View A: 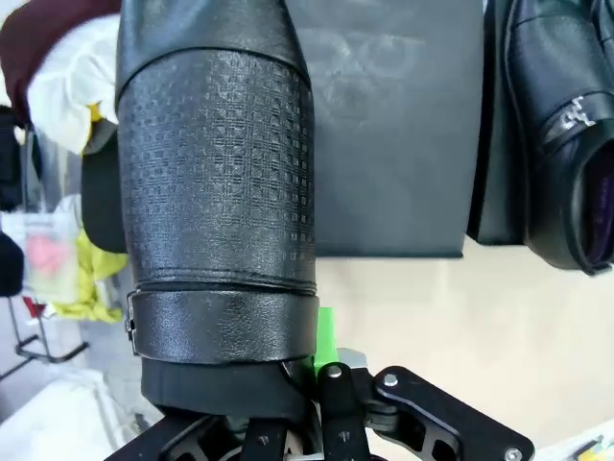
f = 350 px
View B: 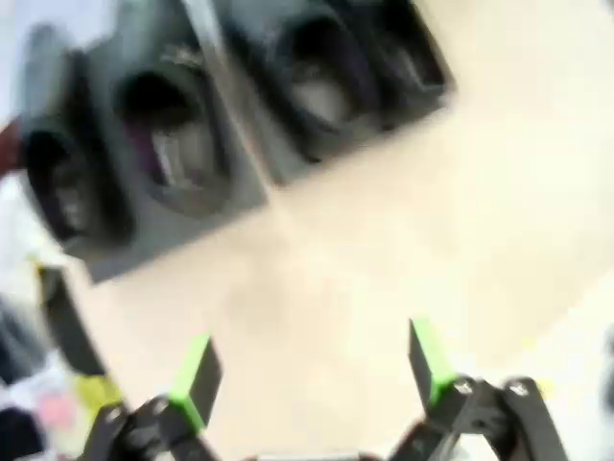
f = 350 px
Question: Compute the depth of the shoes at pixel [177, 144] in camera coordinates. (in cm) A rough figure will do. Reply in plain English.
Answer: The estimated depth of the shoes at pixel [177, 144] from the camera is 32 cm.

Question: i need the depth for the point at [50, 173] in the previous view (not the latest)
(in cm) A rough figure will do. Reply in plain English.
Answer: The camera is separated from the point at [50, 173] in the previous view (not the latest) by 106 cm.

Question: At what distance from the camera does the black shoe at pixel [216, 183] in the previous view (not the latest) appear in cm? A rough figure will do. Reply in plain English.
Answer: In camera coordinates, the black shoe at pixel [216, 183] in the previous view (not the latest) has a depth of 9 cm.

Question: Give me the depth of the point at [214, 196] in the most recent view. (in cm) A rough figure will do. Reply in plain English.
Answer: The range from the camera to the point at [214, 196] in the most recent view is 33 cm.

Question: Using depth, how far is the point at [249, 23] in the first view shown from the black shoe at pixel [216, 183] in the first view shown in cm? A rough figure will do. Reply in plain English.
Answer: The 3D distance between the point at [249, 23] in the first view shown and the black shoe at pixel [216, 183] in the first view shown comes to 5 cm.

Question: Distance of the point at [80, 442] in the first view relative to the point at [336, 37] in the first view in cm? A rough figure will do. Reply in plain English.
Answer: The vector from the point at [336, 37] in the first view to the point at [80, 442] in the first view has a length of 167 cm.

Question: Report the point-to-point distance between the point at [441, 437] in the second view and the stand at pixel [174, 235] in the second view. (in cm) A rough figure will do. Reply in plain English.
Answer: From the point at [441, 437] in the second view to the stand at pixel [174, 235] in the second view it is 31 cm.

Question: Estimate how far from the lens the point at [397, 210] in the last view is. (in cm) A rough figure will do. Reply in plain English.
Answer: The camera is separated from the point at [397, 210] in the last view by 41 cm.

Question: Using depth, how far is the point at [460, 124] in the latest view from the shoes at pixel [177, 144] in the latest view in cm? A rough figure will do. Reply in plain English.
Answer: Between the point at [460, 124] in the latest view and the shoes at pixel [177, 144] in the latest view, the distance is 35 cm.

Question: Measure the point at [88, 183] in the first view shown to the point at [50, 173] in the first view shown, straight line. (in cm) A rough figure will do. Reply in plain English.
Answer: The point at [88, 183] in the first view shown and the point at [50, 173] in the first view shown are 48 cm apart.

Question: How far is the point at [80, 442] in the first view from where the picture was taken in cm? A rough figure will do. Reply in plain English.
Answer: From the lens, the point at [80, 442] in the first view is about 107 cm away.

